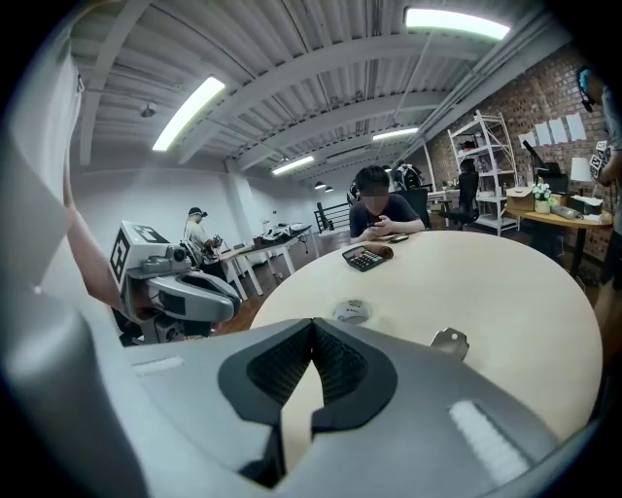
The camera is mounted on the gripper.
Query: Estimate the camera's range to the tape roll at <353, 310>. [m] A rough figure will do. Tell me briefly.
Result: Looks like 0.3 m.
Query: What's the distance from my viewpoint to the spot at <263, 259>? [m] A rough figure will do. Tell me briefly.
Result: Roughly 3.9 m from the viewpoint.
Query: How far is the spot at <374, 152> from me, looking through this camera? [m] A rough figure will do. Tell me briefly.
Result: Roughly 4.5 m.
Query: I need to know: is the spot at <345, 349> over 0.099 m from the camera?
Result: no
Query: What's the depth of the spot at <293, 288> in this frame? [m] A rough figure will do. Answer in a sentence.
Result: The spot at <293, 288> sits about 0.5 m away.
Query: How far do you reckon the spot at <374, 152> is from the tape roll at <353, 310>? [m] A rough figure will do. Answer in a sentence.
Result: It's about 5.9 m.
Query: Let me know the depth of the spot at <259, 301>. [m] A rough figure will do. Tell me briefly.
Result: Roughly 2.1 m from the viewpoint.
